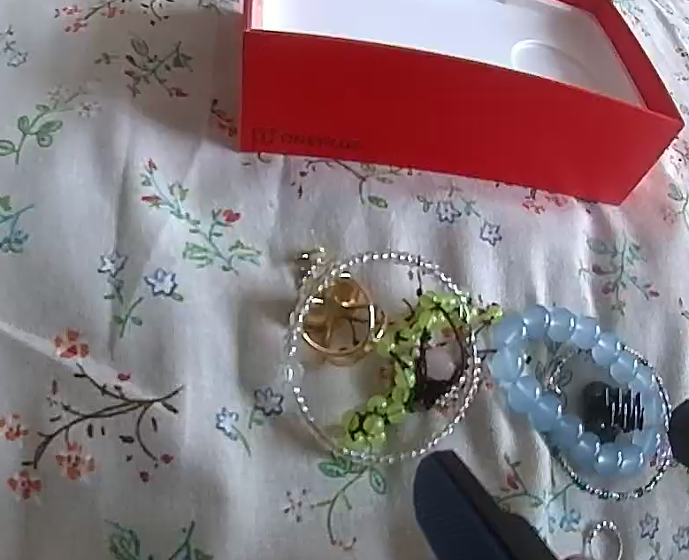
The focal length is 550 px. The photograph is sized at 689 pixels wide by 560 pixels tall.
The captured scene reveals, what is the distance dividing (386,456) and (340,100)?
11.6 cm

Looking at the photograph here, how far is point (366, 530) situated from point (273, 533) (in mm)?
27

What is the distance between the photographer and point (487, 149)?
0.204m

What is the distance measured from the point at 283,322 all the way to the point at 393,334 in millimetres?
35

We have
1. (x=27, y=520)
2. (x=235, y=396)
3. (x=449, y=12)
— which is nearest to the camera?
(x=27, y=520)

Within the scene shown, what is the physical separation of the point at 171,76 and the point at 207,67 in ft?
0.055

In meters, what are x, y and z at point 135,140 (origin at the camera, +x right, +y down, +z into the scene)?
(-0.074, -0.053, 0.185)

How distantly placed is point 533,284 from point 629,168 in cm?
7.5

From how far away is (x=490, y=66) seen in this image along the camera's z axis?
0.169m

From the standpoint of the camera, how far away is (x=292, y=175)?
0.199 meters

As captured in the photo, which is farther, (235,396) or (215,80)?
(215,80)

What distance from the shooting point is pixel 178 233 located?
0.564 feet

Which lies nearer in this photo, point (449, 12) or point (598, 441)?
point (598, 441)

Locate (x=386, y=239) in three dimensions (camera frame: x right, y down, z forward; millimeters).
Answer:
(15, -14, 192)

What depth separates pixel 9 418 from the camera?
13.2 cm

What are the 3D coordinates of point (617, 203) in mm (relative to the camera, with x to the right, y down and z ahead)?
(132, -35, 233)

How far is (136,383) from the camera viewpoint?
0.145 metres

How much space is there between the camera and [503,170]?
214 millimetres

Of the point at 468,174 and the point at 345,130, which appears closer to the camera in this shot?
the point at 345,130

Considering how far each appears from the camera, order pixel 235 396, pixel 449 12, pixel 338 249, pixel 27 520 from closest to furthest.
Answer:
pixel 27 520
pixel 235 396
pixel 338 249
pixel 449 12

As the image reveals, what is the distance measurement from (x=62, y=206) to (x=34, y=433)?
0.078 meters

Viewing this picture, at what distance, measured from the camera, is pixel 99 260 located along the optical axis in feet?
0.524

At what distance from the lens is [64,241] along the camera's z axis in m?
0.160
